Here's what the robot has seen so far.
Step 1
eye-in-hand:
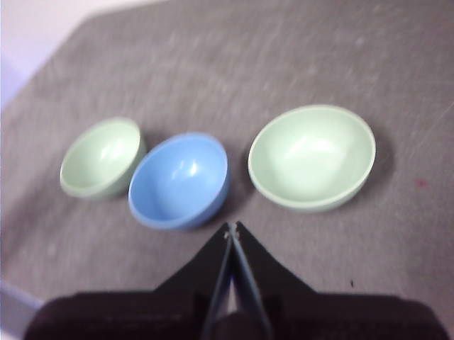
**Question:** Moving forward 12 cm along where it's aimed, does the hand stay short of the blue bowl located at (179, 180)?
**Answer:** yes

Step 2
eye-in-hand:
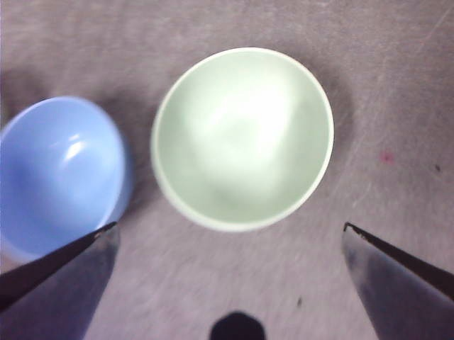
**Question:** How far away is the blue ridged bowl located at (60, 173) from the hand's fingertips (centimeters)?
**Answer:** about 26.1 cm

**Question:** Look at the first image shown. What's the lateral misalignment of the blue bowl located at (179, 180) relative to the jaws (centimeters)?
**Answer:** left by 7.6 cm

